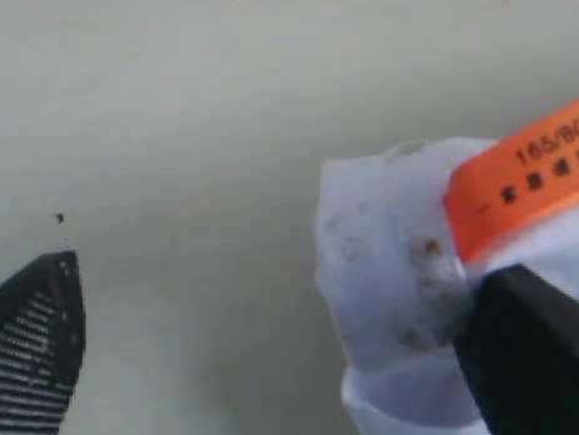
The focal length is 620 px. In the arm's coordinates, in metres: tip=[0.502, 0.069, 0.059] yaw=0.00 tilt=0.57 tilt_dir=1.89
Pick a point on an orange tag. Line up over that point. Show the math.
Orange tag: at (562, 170)
Going straight down, the gripper lands at: (314, 270)
Error right in the image ~ 0.048 m
Error up in the image ~ 0.020 m
Image right, in the arm's axes = (cos(yaw), sin(yaw)) = (cos(0.00), sin(0.00)) = (1.000, 0.000)
Image up, in the arm's axes = (-sin(yaw), cos(yaw)) = (0.000, 1.000)
Move = error right * image right + error up * image up = 0.048 * (1.000, 0.000) + 0.020 * (0.000, 1.000) = (0.048, 0.020) m
New position = tip + move = (0.502, 0.069) + (0.048, 0.020) = (0.550, 0.089) m
Length of the move = sqrt(0.048**2 + 0.020**2) = 0.052 m
Lined up already (within 0.02 m)? 0.052 >= 0.02, so no
